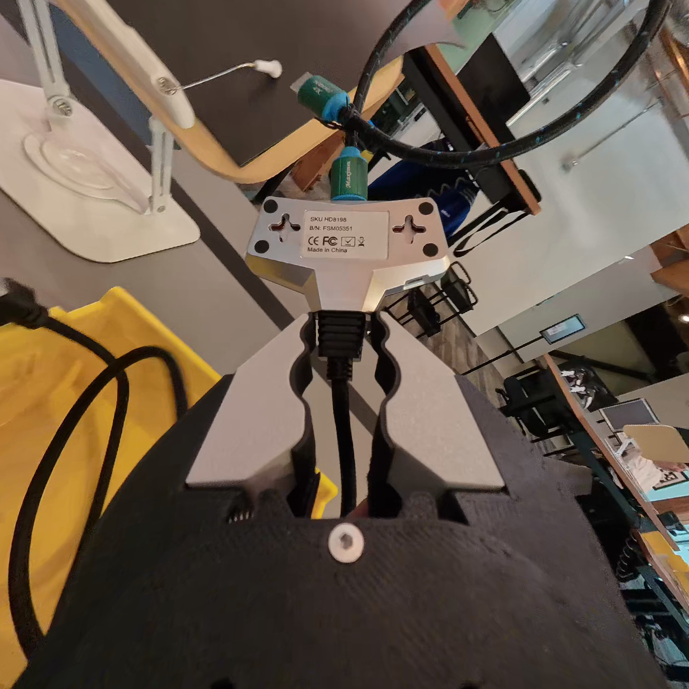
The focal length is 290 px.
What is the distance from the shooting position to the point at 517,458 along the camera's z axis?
0.068 m

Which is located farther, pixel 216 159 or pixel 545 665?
pixel 216 159

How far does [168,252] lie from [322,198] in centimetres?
287.6

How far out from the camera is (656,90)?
2937 mm

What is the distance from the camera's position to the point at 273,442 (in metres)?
0.071

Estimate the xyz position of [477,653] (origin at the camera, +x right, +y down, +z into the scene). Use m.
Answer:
(0.018, 0.041, 0.039)

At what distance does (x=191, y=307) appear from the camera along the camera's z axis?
0.341 metres

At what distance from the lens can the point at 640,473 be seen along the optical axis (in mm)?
2329

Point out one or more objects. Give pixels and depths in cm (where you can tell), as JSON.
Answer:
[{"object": "yellow bin", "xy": [74, 373], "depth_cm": 20.7}, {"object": "silver HDMI switch", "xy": [347, 242], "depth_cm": 13.9}, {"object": "black cable collar", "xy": [340, 344]}, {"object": "green HDMI plug", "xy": [348, 179], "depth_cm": 15.0}]

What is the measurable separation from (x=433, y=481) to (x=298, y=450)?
0.105ft

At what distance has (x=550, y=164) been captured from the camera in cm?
347.4

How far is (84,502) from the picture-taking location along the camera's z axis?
19.7cm

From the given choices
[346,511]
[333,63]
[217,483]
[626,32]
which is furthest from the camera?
[626,32]

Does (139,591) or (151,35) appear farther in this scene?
(151,35)

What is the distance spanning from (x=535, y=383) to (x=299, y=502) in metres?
3.052

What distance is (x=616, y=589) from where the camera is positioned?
0.048 metres

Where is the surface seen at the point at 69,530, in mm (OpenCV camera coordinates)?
(-177, 120, 186)

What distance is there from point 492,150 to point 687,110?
4.515 metres
